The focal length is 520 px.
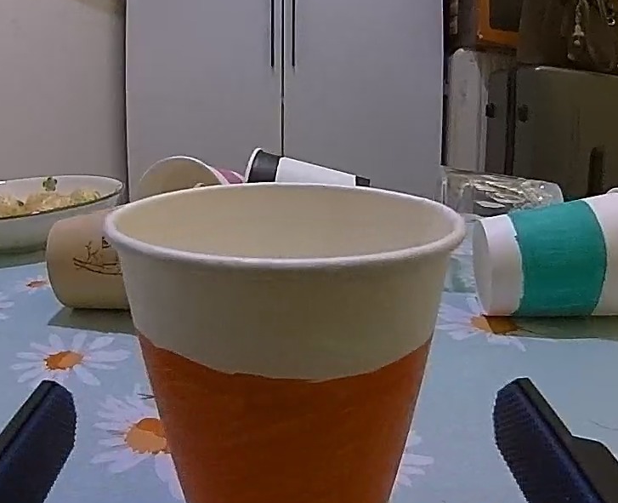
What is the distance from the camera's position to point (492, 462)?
161 mm

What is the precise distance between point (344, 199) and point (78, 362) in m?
0.154

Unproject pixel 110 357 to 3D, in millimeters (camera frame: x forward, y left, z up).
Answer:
(227, 91, -49)

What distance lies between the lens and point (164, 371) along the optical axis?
96mm

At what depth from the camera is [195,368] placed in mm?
90

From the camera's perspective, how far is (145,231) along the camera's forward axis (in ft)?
0.377

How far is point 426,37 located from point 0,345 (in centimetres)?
154.7

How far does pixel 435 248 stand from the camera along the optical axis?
0.295ft

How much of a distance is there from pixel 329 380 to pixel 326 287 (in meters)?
0.018

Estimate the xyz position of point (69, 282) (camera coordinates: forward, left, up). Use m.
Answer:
(0.256, 0.126, -0.017)

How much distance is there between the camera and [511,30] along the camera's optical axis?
1237 millimetres

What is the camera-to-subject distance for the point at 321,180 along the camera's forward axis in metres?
0.386

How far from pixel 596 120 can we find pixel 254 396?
124.3 cm

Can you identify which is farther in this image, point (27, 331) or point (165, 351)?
point (27, 331)

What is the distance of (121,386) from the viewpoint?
0.204m

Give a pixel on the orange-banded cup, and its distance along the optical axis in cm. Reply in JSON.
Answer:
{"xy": [286, 378], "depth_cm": 8.7}

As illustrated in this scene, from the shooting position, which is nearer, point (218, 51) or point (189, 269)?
point (189, 269)

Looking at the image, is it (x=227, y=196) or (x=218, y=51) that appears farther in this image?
(x=218, y=51)
